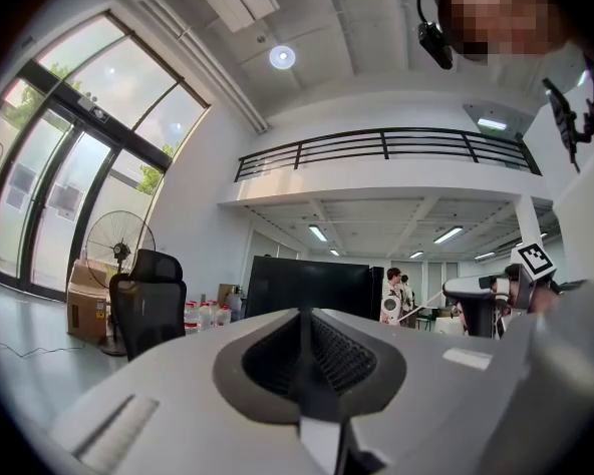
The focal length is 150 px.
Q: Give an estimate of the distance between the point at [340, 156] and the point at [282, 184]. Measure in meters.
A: 1.07
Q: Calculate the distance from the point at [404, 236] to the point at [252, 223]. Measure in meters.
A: 4.00
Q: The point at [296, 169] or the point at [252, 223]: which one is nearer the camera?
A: point at [296, 169]
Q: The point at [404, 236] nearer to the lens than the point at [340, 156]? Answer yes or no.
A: No.
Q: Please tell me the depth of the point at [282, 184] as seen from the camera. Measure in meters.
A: 2.34
